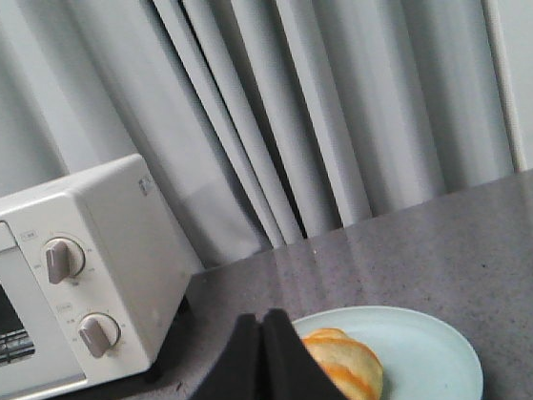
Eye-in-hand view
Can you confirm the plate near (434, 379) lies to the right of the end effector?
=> yep
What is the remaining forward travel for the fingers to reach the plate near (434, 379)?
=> 16.9 cm forward.
